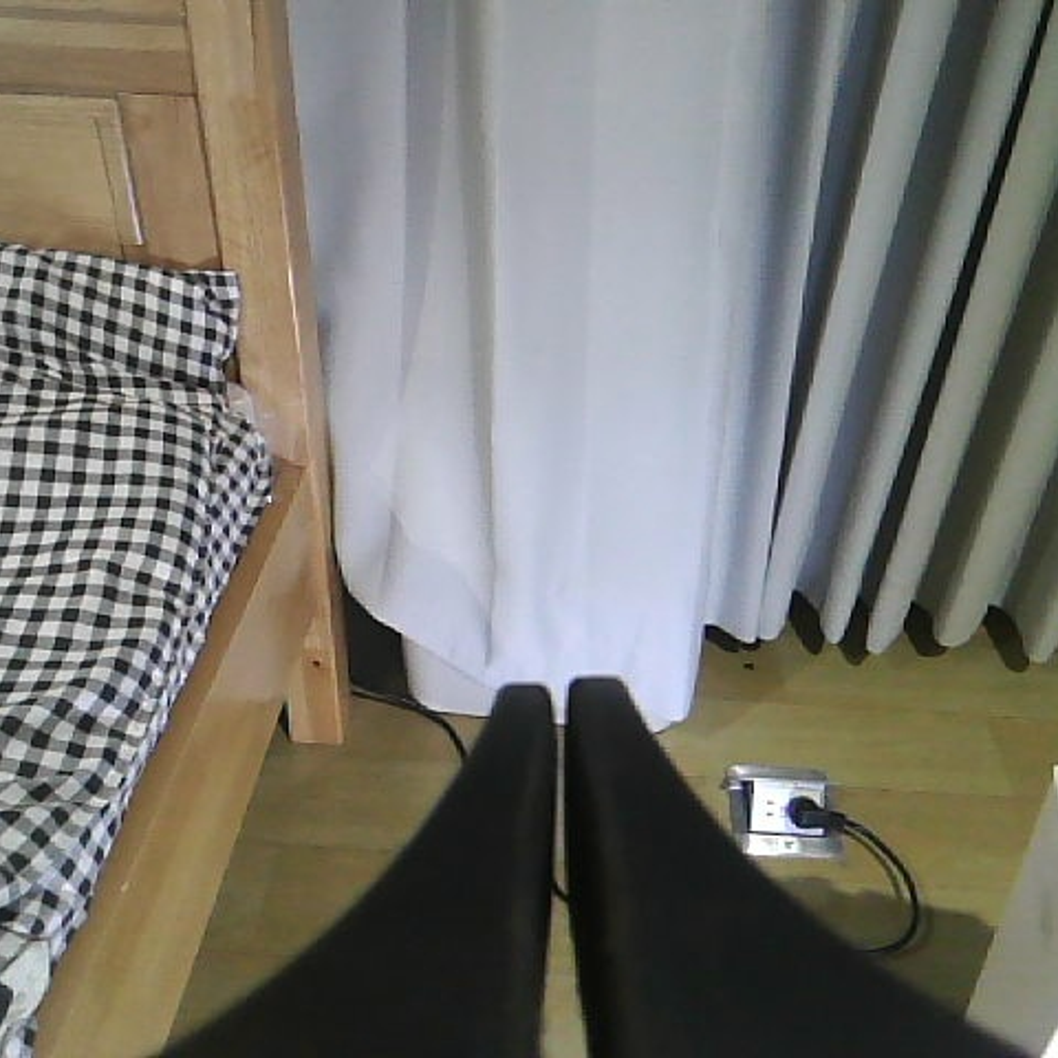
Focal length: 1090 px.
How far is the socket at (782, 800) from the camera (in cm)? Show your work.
Physical size ≈ 9.9 cm
Edges: (782, 768), (782, 856)
Apparent size = 856 - 768 = 88 px
Depth = focal length · physical size / apparent size = 1090 · 9.9 / 88 = 122.6 cm
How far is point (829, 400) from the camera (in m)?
1.239
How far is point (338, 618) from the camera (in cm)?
122.6
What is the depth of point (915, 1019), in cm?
6.1
